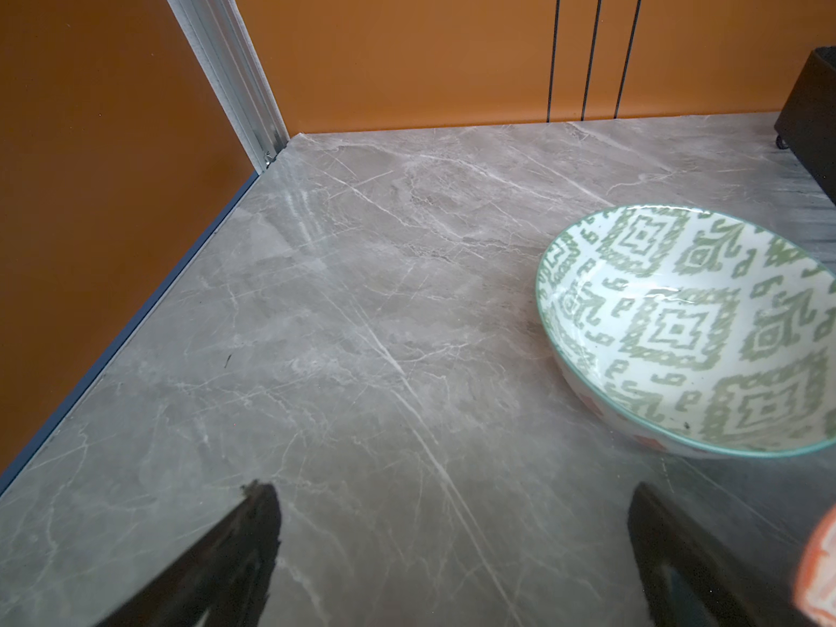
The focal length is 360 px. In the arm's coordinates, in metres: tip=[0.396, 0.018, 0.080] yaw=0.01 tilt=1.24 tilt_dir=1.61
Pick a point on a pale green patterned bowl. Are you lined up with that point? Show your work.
Pale green patterned bowl: pixel (714, 341)
Where the gripper would land, going straight down: (468, 564)
Offset right in the picture ~ 0.127 m
Offset up in the picture ~ 0.080 m
Picture right, in the arm's axes = (cos(yaw), sin(yaw)) = (cos(0.01), sin(0.01)) = (1.000, 0.010)
Picture up, in the arm's axes = (-sin(yaw), cos(yaw)) = (-0.010, 1.000)
Move = offset right * picture right + offset up * picture up = 0.127 * (1.000, 0.010) + 0.080 * (-0.010, 1.000) = (0.126, 0.081) m
New position = tip + move = (0.396, 0.018) + (0.126, 0.081) = (0.522, 0.099) m
Distance to move = sqrt(0.126**2 + 0.081**2) = 0.150 m
Lined up (within 0.02 m)? 0.150 >= 0.02, so no
